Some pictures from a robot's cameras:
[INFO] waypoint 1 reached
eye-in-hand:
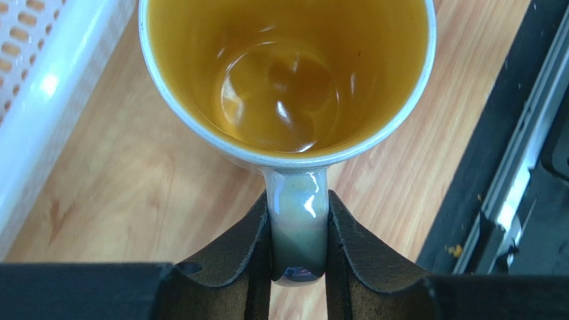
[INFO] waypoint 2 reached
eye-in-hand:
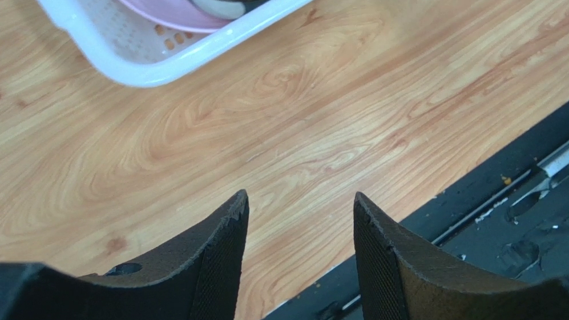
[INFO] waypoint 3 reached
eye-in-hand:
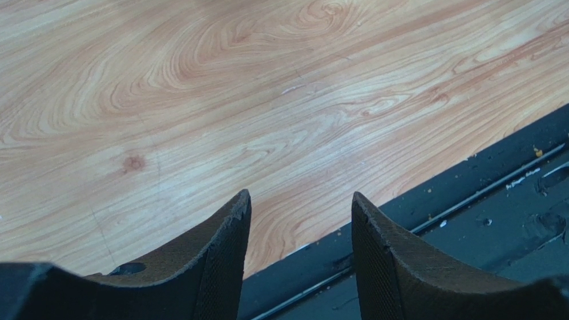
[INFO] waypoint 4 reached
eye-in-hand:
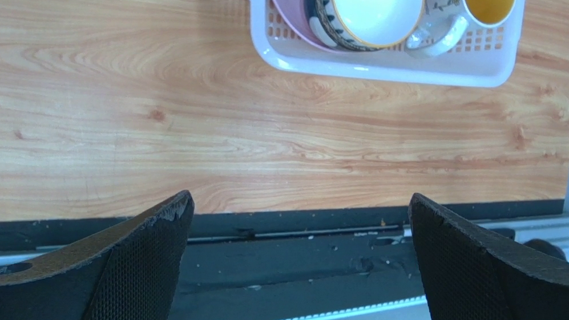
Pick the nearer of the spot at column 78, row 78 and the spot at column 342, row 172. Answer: the spot at column 78, row 78
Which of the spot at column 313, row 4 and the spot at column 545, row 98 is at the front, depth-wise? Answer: the spot at column 313, row 4
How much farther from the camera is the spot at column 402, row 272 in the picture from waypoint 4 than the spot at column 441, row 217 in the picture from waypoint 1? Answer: 12.8 inches
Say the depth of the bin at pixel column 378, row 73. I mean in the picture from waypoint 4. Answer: ~15.2 inches
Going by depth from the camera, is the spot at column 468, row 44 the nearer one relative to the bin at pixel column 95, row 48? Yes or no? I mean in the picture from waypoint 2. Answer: no
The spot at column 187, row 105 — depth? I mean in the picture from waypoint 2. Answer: ~12.8 inches
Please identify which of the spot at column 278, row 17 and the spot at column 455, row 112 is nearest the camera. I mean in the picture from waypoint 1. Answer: the spot at column 278, row 17
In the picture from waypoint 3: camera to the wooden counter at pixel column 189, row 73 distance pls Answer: ~11.4 inches
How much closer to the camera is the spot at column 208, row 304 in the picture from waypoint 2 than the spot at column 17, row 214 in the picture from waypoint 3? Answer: 7.2 inches
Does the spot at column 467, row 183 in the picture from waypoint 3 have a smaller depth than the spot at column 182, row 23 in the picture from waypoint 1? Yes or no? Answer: no
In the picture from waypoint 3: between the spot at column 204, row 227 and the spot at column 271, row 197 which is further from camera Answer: the spot at column 271, row 197
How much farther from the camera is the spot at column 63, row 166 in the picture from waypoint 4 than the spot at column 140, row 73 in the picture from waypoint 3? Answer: 4.4 inches
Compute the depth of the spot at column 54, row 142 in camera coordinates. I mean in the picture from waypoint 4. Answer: ~15.4 inches
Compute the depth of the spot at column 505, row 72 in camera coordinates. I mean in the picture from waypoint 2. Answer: ~14.0 inches
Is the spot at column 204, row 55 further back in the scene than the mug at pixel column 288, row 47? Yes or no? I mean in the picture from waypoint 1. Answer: no
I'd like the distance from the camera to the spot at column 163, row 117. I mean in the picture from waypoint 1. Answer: ~8.7 inches
